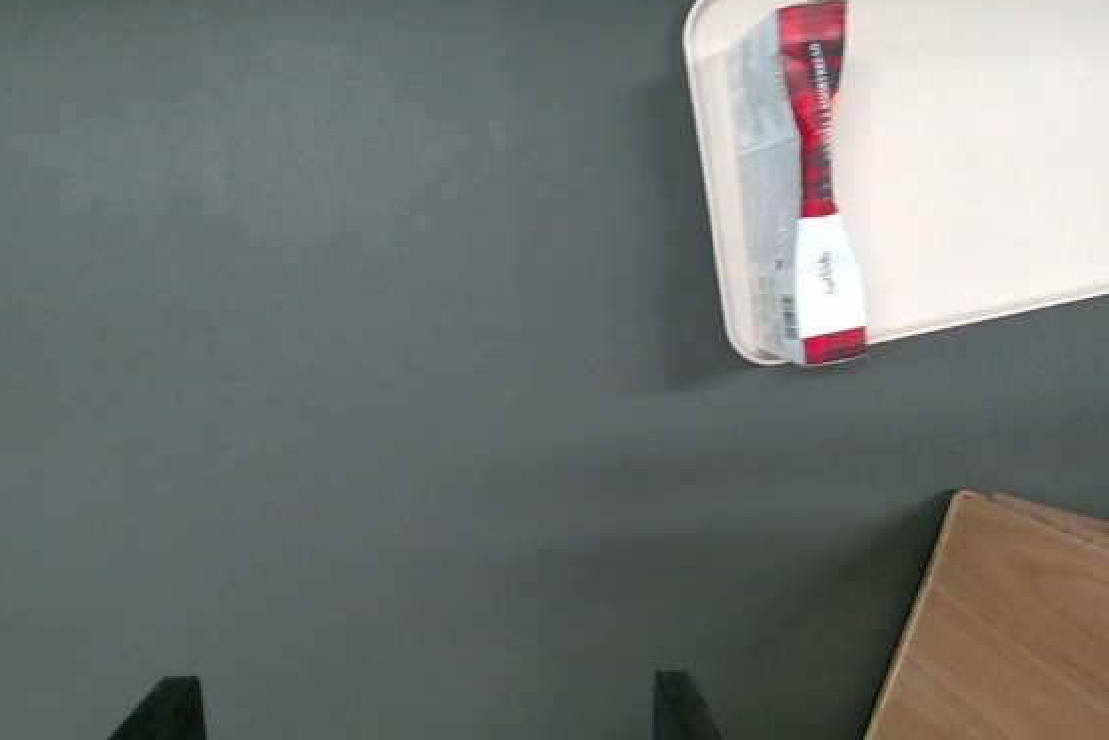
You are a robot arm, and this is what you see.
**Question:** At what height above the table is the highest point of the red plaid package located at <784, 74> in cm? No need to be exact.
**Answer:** 11

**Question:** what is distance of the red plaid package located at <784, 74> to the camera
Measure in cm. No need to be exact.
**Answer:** 45

